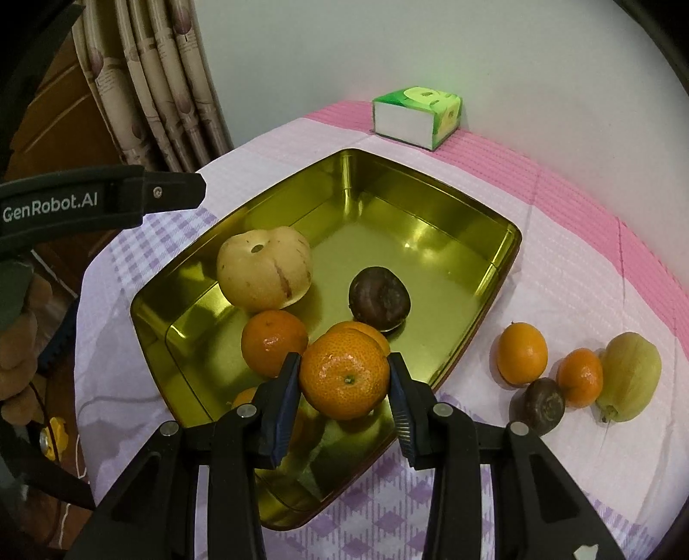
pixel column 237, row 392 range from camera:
0.156 m.
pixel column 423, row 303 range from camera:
0.184 m.
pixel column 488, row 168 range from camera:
0.285 m.
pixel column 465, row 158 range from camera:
0.297 m.
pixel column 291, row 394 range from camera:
0.091 m.
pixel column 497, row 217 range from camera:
0.165 m.
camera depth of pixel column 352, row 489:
0.120 m.
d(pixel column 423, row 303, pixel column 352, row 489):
0.133 m.
